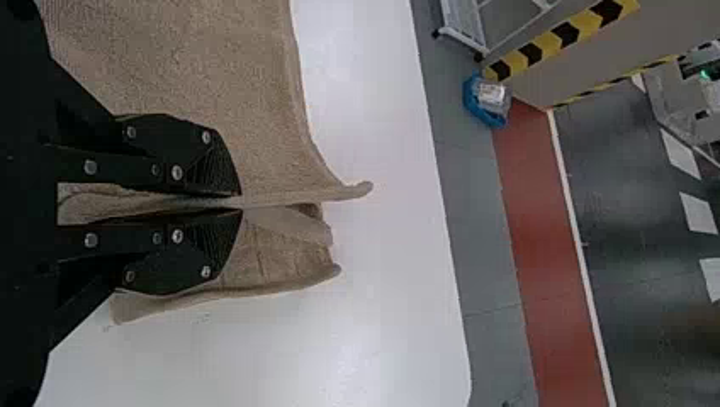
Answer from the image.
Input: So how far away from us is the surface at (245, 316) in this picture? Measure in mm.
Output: 268
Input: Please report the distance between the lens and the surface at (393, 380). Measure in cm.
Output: 33.6
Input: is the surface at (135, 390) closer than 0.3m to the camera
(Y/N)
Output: Y
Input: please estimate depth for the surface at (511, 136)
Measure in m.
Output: 2.322
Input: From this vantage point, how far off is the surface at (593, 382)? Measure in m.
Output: 2.254
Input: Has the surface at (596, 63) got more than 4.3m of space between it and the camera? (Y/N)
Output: N
